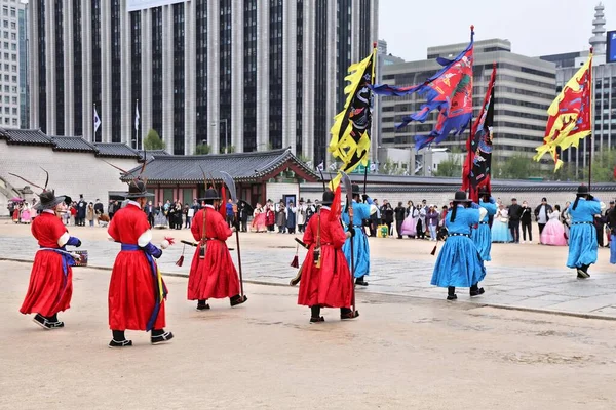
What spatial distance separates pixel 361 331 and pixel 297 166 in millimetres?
34963

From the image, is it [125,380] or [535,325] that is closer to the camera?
[125,380]

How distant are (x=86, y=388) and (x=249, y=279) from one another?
8438 millimetres

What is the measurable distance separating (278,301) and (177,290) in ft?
7.63

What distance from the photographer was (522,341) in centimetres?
838

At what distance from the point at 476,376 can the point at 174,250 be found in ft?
54.2

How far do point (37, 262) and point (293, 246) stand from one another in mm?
15984

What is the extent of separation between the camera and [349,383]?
6371 millimetres

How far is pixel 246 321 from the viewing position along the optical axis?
978cm

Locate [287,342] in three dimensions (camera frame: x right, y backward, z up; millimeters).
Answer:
(-214, -8289, -1478)

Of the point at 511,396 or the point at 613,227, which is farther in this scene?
the point at 613,227

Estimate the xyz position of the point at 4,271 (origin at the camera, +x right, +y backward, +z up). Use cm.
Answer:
(-652, -1664, -142)

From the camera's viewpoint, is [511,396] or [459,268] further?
[459,268]

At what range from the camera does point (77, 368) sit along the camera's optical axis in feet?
23.0

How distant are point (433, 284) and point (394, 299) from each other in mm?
644

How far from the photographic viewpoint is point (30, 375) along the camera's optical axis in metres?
6.69

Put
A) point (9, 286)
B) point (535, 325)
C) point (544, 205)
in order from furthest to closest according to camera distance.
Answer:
point (544, 205), point (9, 286), point (535, 325)

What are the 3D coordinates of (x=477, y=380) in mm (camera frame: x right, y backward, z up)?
(1425, -6492, -1476)

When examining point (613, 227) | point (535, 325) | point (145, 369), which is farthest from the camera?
point (613, 227)

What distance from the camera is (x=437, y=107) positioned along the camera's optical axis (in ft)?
48.5

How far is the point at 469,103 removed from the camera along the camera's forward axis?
1441 cm

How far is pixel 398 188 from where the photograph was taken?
1874 inches

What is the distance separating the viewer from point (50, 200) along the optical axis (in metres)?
9.52
